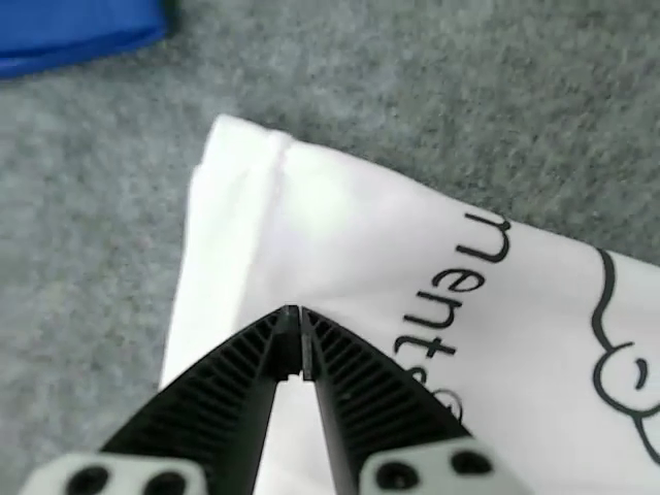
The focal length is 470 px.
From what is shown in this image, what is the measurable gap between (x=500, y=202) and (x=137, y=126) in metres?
0.09

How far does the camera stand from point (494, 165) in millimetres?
120

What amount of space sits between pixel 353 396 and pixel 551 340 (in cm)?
6.7

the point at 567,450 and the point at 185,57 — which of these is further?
the point at 567,450

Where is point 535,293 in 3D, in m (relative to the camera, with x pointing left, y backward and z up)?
(-0.058, -0.125, -0.014)

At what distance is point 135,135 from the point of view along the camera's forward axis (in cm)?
11.3

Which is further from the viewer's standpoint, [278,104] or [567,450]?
[567,450]

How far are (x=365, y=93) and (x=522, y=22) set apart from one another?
39mm

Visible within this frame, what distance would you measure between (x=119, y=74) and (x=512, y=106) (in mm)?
94

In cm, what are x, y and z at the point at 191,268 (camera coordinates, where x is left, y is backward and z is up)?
(3.4, -12.5, -0.7)

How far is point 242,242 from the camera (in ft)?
0.39

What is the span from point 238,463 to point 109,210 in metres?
0.07

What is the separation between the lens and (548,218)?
12.5 cm

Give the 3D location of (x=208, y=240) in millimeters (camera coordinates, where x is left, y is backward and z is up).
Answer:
(28, -121, 0)

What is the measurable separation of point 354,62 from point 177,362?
93 millimetres

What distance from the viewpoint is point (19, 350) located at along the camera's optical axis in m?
0.13

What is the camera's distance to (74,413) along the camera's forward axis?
14.0cm

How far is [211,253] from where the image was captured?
122 millimetres

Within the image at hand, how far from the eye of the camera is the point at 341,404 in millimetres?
92

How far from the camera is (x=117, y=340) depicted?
0.13 metres
